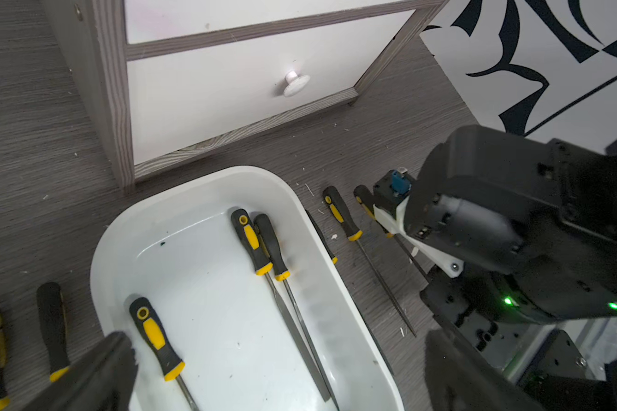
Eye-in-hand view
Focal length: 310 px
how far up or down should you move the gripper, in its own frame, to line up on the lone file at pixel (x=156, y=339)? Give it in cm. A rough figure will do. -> down by 12 cm
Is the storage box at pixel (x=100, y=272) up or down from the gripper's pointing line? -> down
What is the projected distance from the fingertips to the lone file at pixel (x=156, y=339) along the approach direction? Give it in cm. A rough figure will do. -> ~9 cm
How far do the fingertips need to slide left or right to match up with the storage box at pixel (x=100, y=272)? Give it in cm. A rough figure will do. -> left by 11 cm
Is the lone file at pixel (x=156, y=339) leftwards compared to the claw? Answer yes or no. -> yes
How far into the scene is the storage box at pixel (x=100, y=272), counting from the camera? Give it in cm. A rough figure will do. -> ~20 cm
